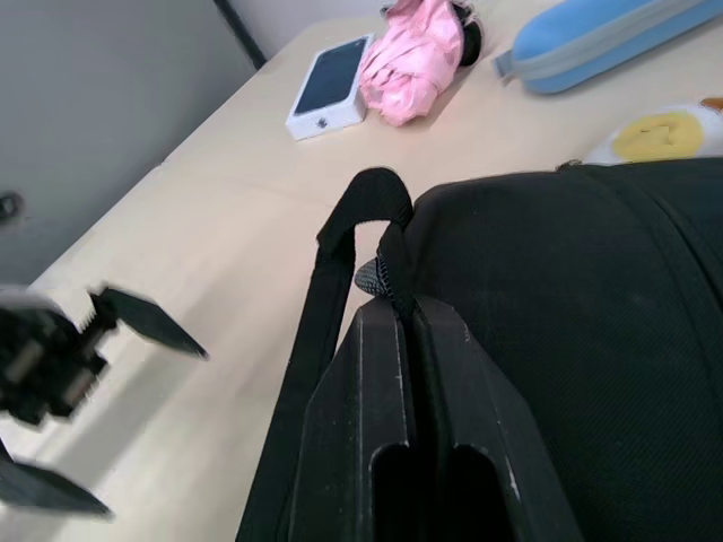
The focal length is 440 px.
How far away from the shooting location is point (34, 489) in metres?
0.192

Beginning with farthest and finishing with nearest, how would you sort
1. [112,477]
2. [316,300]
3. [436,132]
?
[436,132] → [112,477] → [316,300]

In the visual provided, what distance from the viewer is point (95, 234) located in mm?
615

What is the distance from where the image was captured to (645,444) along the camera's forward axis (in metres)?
0.085

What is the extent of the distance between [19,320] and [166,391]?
15.6 cm

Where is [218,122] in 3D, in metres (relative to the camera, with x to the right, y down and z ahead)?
(-0.226, -0.232, 0.698)

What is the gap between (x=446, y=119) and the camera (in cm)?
43.2

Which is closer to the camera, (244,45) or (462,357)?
(462,357)

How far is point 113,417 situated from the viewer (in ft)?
1.144

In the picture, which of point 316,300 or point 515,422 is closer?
point 515,422

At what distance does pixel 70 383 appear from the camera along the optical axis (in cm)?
23.0

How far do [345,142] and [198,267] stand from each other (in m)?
0.204

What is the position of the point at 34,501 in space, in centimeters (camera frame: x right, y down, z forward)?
(-14.1, 10.1, 18.9)

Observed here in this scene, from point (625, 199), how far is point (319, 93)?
1.543 ft

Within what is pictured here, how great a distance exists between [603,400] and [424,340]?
0.046 metres

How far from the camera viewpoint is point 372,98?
45.8 centimetres

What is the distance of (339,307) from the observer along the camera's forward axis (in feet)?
0.401

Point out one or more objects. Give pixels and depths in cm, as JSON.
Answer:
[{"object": "strap handle", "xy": [338, 236], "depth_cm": 12.8}]
